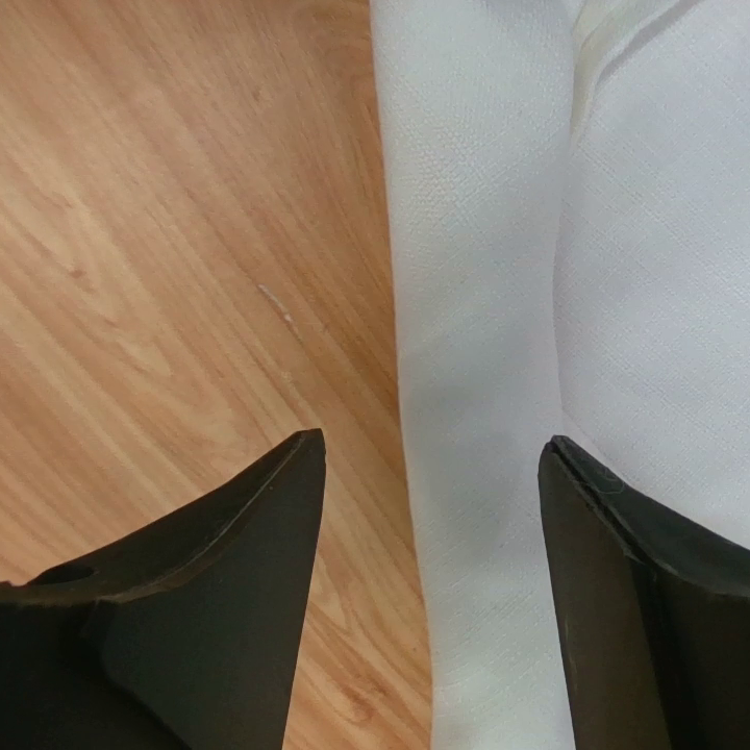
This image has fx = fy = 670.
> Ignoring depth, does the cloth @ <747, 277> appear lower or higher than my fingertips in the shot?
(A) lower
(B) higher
B
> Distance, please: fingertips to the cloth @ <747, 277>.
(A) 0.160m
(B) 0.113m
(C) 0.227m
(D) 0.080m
B
